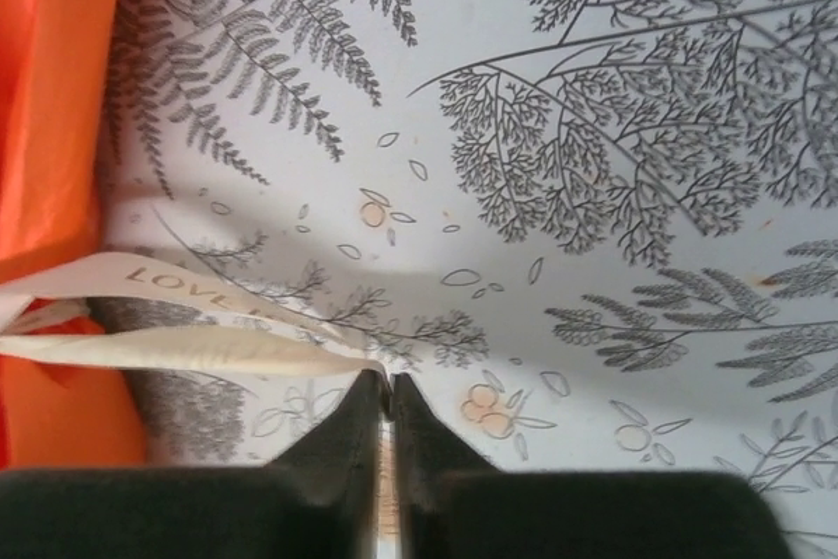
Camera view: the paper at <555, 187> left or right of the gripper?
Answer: right
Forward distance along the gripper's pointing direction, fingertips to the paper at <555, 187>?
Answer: ~3.0 centimeters
